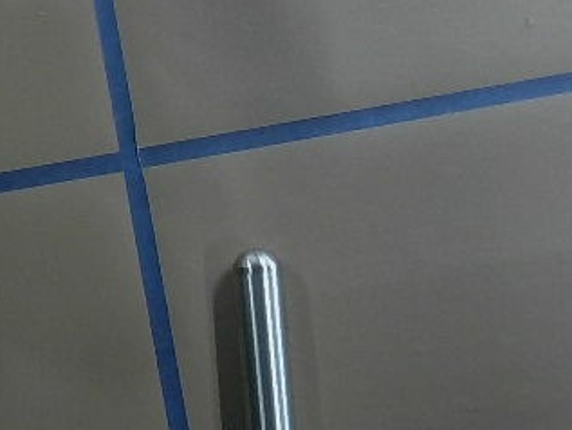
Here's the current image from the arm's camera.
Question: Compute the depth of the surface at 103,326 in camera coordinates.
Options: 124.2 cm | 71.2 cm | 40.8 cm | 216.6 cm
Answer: 40.8 cm

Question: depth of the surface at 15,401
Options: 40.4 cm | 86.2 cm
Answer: 40.4 cm

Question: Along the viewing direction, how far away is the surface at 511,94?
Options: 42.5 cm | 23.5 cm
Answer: 42.5 cm

